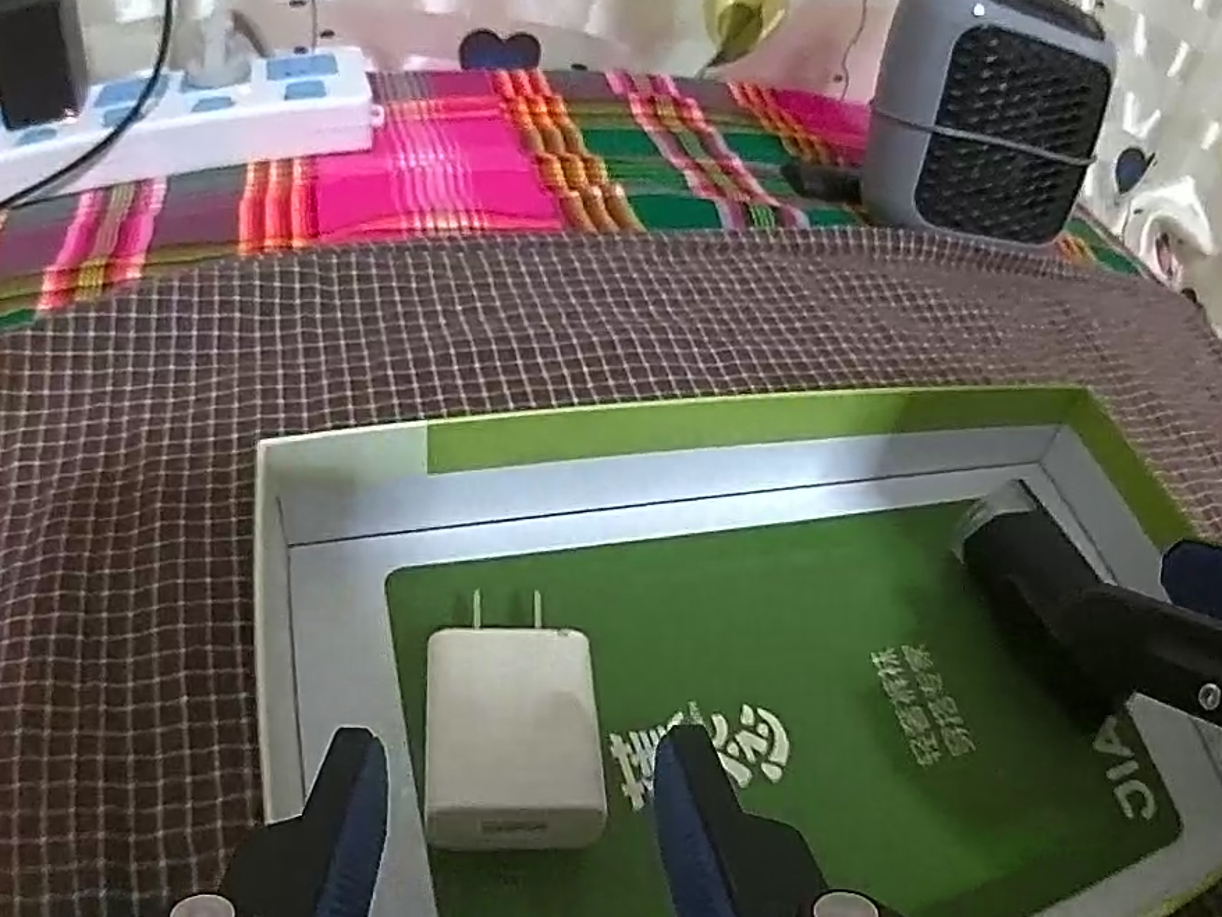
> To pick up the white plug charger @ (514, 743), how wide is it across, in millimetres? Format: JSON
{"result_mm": 32}
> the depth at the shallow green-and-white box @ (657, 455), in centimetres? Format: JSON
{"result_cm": 20.4}
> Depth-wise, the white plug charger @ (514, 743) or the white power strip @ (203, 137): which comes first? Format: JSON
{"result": "white plug charger"}
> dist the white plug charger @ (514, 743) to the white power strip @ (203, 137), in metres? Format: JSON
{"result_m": 0.298}
